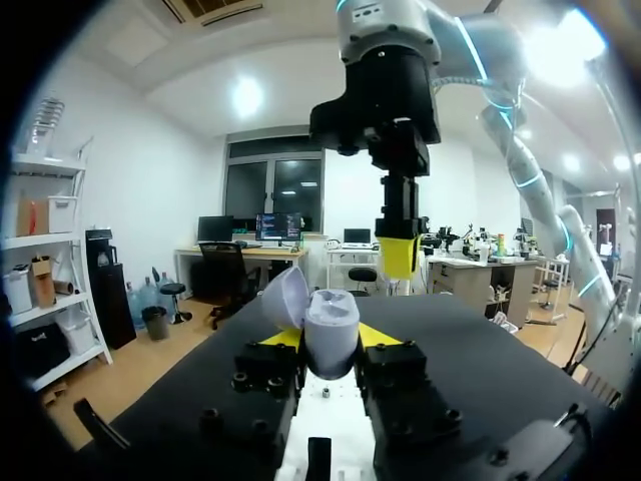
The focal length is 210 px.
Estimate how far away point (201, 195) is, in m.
2.681
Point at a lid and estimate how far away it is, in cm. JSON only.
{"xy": [285, 296], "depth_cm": 10.1}
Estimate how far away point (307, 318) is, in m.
0.094
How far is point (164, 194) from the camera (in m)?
1.917
